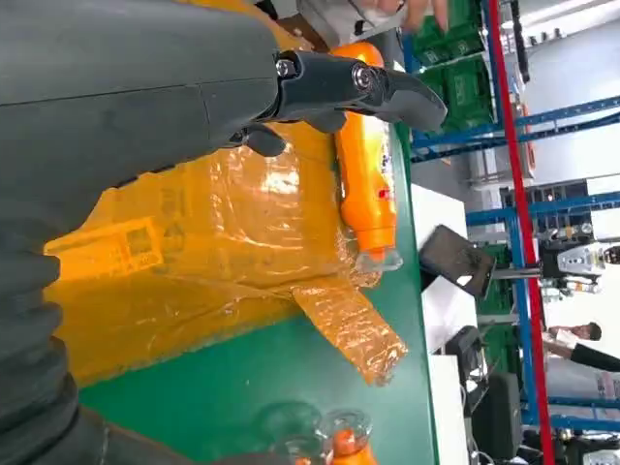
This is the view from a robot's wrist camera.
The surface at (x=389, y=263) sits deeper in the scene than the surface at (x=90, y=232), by 259 mm.
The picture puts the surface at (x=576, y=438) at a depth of 3421 mm.
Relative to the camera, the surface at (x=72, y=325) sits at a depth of 247 mm.
